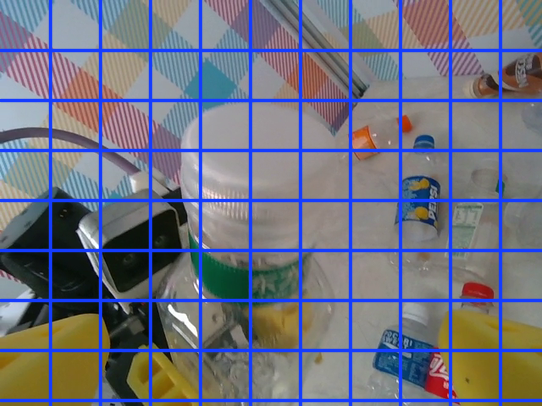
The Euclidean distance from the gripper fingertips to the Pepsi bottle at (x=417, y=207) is 41.8 centimeters.
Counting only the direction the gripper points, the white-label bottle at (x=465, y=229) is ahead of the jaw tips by 26.8 centimeters.
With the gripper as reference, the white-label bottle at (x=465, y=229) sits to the right.
